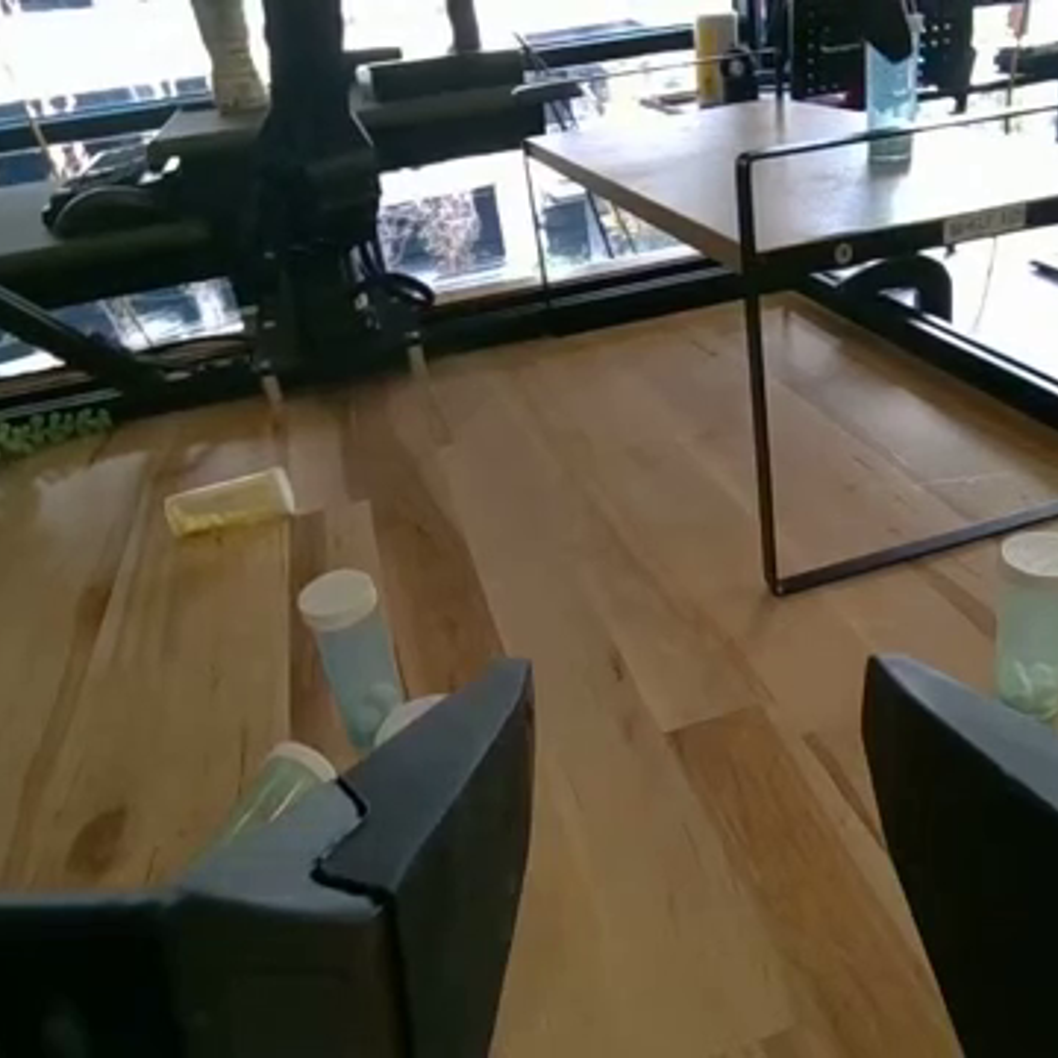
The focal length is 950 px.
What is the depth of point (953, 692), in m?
0.093
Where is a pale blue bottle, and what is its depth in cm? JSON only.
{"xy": [889, 74], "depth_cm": 50.0}
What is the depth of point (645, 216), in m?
0.456
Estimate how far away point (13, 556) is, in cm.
51.7
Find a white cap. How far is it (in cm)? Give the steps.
Position in the image: (342, 598)
Edges: (304, 613), (375, 585)
Apparent size = √((375 - 304)² + (613 - 585)²) = 76 px
True size ≈ 2.6 cm
Depth = focal length · true size / apparent size = 950 · 2.6 / 76 = 32.5 cm
